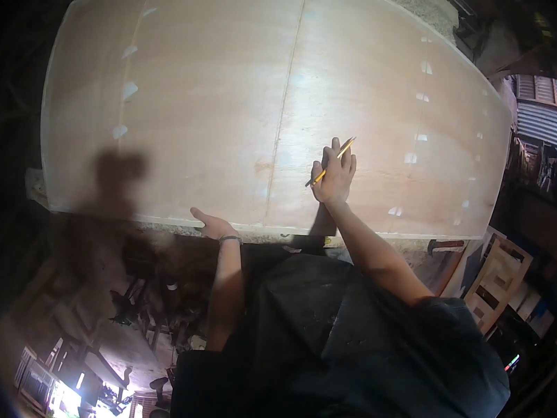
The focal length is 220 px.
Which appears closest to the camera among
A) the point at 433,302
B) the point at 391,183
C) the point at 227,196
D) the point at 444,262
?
the point at 433,302

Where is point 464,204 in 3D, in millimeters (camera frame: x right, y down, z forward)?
(814, -27, 672)

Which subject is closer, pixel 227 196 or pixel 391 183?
pixel 227 196

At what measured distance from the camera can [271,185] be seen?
538 mm

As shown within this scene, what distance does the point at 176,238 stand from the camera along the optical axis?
1.435 m

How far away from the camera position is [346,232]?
0.457 metres

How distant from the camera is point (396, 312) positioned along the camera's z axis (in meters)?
0.224

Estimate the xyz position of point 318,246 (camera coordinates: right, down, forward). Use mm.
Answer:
(130, 123, 688)

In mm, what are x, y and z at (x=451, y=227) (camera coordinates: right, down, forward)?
(785, 79, 736)

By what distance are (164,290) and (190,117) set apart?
1.558 meters

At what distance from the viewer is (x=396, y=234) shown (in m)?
0.665

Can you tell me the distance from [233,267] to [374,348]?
0.364 metres

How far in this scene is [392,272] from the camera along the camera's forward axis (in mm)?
316

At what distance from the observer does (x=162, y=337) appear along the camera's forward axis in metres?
1.654

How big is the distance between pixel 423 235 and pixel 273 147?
2.242 ft

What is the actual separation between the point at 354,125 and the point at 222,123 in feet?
1.071

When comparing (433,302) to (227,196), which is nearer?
(433,302)

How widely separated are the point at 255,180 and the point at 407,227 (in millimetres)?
568

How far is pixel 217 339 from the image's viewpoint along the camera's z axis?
0.316 m

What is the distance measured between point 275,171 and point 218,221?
0.629 feet

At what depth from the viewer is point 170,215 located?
0.530 m

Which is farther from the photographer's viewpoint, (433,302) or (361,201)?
(361,201)

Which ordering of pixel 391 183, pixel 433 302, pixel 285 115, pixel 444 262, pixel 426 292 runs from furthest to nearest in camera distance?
pixel 444 262, pixel 391 183, pixel 285 115, pixel 426 292, pixel 433 302
